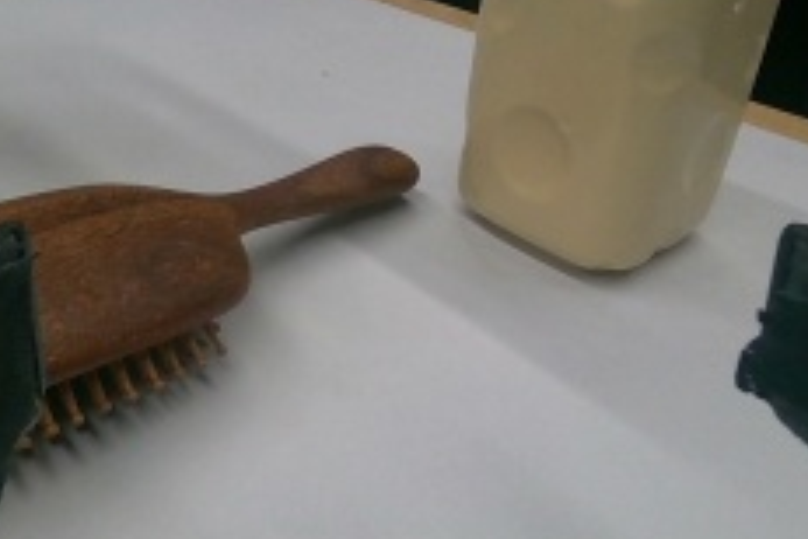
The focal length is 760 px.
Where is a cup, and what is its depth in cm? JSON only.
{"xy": [627, 8], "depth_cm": 22.9}
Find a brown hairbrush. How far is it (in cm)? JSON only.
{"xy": [138, 250], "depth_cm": 20.5}
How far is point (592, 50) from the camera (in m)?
0.241
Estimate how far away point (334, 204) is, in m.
0.282
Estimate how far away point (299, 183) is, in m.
0.273
